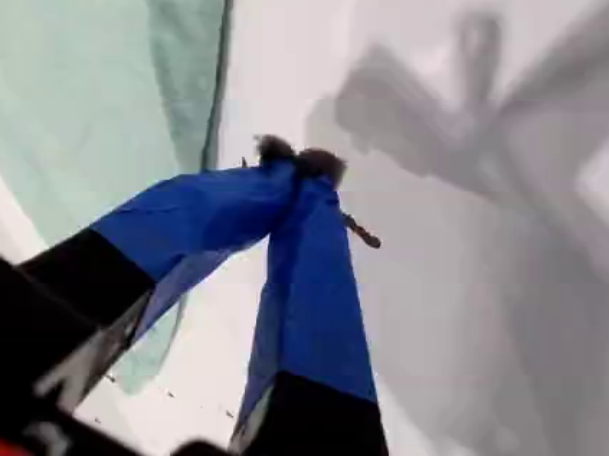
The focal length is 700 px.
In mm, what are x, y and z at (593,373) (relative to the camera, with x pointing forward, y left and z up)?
(140, -56, -28)

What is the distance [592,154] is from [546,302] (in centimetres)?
3.1

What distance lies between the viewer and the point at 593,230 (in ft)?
0.436

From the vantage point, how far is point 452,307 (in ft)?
0.526

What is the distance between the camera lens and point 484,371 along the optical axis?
158 millimetres

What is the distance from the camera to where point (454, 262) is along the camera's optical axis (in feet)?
0.516

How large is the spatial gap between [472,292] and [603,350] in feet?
0.095

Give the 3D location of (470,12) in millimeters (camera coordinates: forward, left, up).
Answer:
(141, -32, 42)

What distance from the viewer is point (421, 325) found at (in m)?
0.168

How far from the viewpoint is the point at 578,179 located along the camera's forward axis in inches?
5.22

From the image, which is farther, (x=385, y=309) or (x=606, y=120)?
(x=385, y=309)

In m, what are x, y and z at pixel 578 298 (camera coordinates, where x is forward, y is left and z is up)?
(0.138, -0.053, -0.014)

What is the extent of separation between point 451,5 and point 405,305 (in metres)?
0.069

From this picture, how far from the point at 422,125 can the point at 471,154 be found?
0.044 feet

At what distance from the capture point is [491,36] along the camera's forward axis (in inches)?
5.47

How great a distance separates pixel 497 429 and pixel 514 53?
81 mm

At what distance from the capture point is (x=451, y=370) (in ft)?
0.540

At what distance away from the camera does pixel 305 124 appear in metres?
0.181

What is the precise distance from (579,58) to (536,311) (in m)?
0.050
